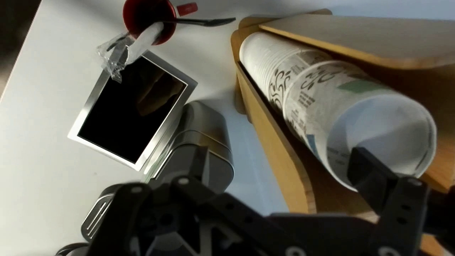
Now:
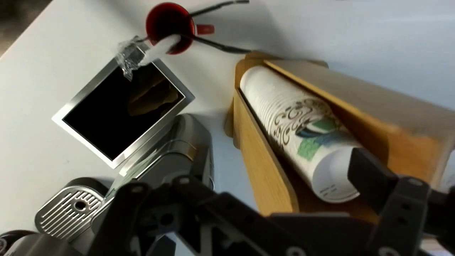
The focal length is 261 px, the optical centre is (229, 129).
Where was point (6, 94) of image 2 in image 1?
[21, 123]
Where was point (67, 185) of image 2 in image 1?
[101, 195]
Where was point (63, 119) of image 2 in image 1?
[78, 135]
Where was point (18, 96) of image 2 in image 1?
[32, 123]
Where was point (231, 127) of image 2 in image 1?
[242, 104]
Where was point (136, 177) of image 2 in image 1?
[154, 176]
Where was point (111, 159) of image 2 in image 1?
[134, 162]
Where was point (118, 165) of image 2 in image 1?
[142, 166]
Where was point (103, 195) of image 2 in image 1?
hidden
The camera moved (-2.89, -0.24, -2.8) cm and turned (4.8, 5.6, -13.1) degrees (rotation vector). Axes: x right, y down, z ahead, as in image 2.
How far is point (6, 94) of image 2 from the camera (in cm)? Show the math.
Same point in image 1: (21, 123)
Lens distortion: small
With the camera's turn undone = (21, 123) rotated by (-4.8, -5.6, 13.1) degrees = (-18, 91)
Disparity in x = -18 - 6 = -24 px
Pixels from centre = -18 - 229 = -247 px
Depth = (focal length * move right - pixels from centre * move ahead) / disparity = (261 * (-2.89) - (-247) * (-2.8)) / (-24) = (-754.29 - 691.6) / (-24) = -1445.89 / (-24) = 60.2 cm
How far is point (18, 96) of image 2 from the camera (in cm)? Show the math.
Same point in image 1: (32, 123)
Lens distortion: small
With the camera's turn undone = (32, 123) rotated by (-4.8, -5.6, 13.1) degrees = (-5, 94)
Disparity in x = -5 - 18 = -23 px
Pixels from centre = -5 - 229 = -234 px
Depth = (focal length * move right - pixels from centre * move ahead) / disparity = (261 * (-2.89) - (-234) * (-2.8)) / (-23) = (-754.29 - 655.2) / (-23) = -1409.49 / (-23) = 61.3 cm
